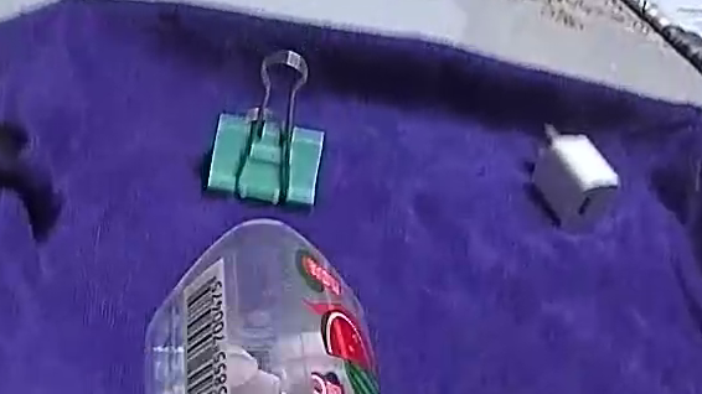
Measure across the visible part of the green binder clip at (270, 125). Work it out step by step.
Real span ≈ 3.9 cm
Edges: (220, 117), (321, 134)
Apparent span = √((321 - 220)² + (134 - 117)²) = 102 px
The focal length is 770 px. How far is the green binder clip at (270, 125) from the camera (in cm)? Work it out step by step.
Distance = focal length · real span / apparent span = 770 · 3.9 / 102 = 29.4 cm
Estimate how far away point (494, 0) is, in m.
0.464
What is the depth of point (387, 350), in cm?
25.3
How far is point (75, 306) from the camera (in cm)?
23.9
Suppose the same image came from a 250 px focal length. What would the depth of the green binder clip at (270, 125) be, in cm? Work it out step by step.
Distance = focal length · real span / apparent span = 250 · 3.9 / 102 = 9.6 cm
